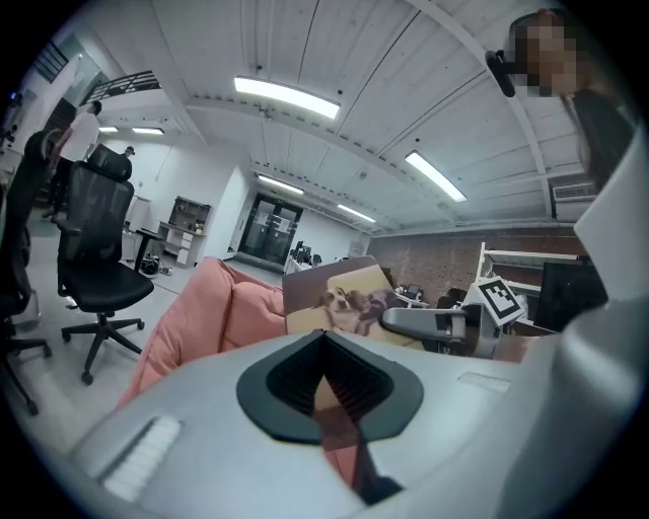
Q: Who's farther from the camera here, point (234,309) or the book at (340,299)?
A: Between point (234,309) and the book at (340,299), the object deeper in the scene is point (234,309).
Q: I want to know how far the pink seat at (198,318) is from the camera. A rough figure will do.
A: From where the picture was taken, the pink seat at (198,318) is about 0.3 m away.
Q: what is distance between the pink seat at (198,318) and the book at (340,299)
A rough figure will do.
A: The 3D distance between the pink seat at (198,318) and the book at (340,299) comes to 0.4 m.
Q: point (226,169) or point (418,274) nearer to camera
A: Looking at point (226,169) and point (418,274), the camera sits closer to point (226,169).
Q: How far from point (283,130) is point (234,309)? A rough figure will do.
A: As the crow flies, point (234,309) to point (283,130) is 3.1 m.
